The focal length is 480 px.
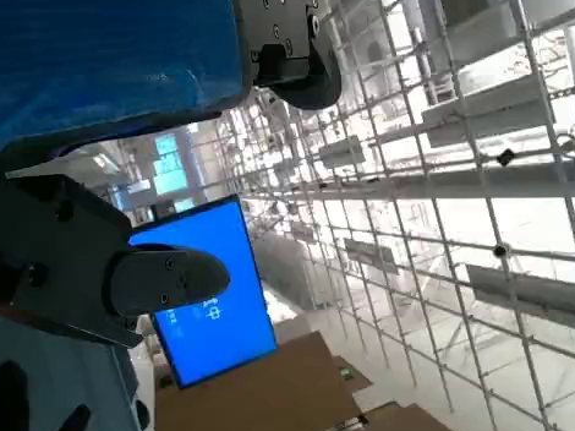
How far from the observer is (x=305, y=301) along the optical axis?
221.82 inches

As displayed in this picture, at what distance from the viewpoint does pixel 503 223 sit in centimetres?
316.1

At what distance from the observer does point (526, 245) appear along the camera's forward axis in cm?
303.6

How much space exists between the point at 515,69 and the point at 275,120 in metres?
3.11

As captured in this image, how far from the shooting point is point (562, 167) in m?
2.51

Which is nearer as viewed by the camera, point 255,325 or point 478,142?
point 255,325

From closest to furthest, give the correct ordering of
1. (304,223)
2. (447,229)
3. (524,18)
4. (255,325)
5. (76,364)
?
(76,364)
(255,325)
(524,18)
(447,229)
(304,223)

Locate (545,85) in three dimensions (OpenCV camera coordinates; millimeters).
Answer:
(1332, -677, 2544)

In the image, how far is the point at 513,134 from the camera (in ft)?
9.32

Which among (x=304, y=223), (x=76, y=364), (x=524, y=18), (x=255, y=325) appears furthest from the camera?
(x=304, y=223)

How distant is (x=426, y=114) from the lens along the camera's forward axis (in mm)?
3462

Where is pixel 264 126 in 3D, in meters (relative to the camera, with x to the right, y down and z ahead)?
(-0.262, -1.015, 5.454)

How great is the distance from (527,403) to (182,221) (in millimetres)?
2799

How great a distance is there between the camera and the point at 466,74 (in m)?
3.03

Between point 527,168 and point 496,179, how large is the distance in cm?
25.2

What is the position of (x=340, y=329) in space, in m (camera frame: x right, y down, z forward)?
(0.574, 1.248, 5.358)

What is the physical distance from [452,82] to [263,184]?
2800 millimetres

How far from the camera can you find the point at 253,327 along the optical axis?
179.2 centimetres

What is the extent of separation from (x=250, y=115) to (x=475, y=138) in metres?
2.89

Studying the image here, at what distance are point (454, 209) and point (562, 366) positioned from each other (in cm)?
118.4

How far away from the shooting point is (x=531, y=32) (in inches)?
99.09

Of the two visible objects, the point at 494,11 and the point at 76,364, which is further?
the point at 494,11

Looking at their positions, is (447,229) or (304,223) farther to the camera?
(304,223)
